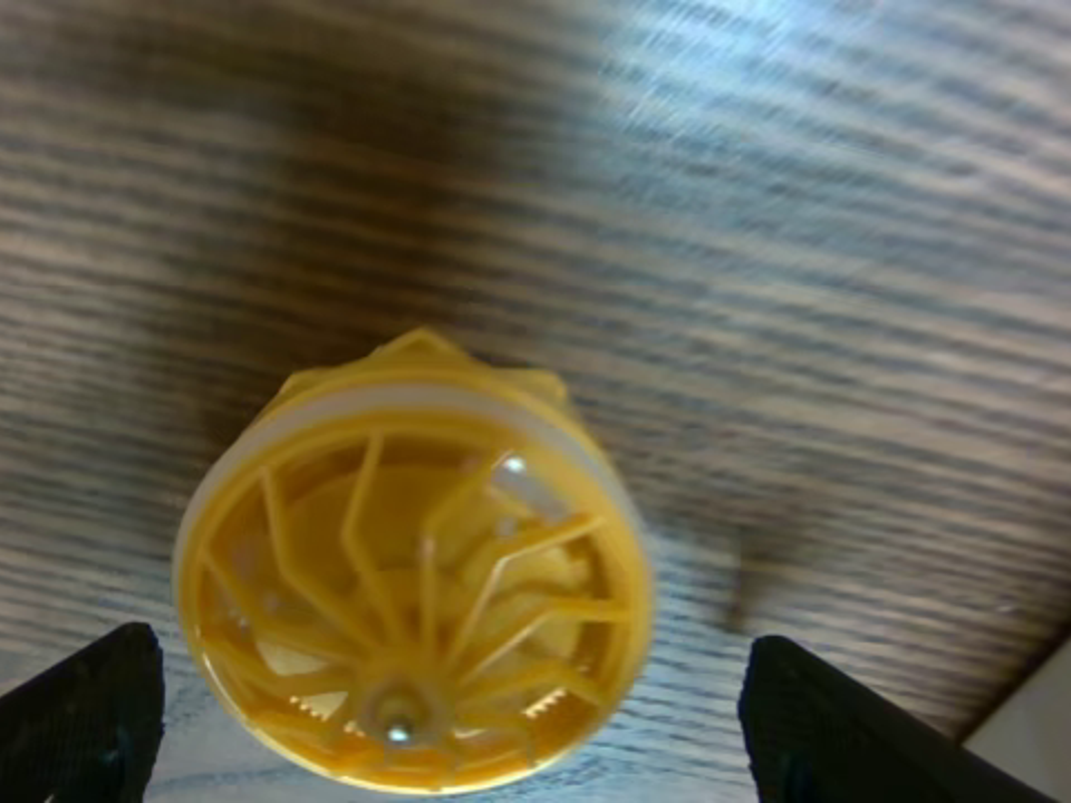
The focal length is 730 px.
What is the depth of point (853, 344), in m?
0.088
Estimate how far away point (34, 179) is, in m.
0.084
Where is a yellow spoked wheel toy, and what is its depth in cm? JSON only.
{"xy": [418, 567], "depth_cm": 7.5}
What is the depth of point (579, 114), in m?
0.080
